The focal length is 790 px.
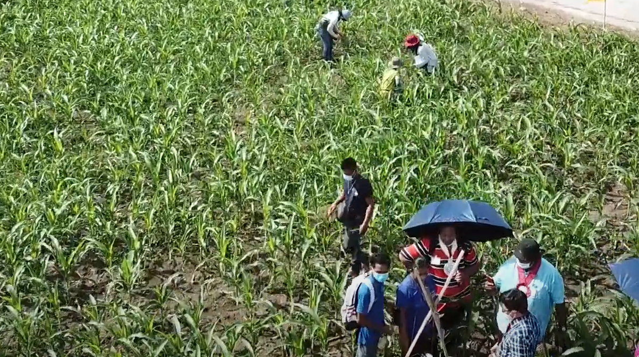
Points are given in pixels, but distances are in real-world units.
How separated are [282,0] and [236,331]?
10.2 meters

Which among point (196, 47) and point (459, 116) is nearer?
point (459, 116)

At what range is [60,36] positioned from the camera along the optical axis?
1317cm

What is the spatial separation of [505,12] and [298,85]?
609cm

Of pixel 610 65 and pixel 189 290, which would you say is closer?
pixel 189 290

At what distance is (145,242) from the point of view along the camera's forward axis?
288 inches

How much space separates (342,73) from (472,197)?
440 cm

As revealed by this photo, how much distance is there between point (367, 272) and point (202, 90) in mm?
6434

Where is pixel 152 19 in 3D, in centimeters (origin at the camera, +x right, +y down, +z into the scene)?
(-300, -284, 1397)

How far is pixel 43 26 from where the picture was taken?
13.6m

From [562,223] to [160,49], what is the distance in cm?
749

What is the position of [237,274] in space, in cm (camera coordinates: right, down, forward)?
(-71, 83, 683)

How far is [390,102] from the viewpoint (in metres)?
10.1

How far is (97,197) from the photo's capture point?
26.8ft

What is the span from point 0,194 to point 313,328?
378 centimetres

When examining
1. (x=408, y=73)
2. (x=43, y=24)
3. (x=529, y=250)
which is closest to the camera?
(x=529, y=250)

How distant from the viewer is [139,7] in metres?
14.7

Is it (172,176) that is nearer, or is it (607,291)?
(607,291)

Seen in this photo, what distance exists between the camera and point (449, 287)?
17.6 feet

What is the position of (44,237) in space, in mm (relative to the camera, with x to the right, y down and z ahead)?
(-2458, 523, 7001)

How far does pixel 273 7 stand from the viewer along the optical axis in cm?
1482

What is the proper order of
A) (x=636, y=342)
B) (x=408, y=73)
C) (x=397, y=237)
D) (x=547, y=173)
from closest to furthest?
(x=636, y=342), (x=397, y=237), (x=547, y=173), (x=408, y=73)

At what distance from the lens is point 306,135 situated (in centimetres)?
951
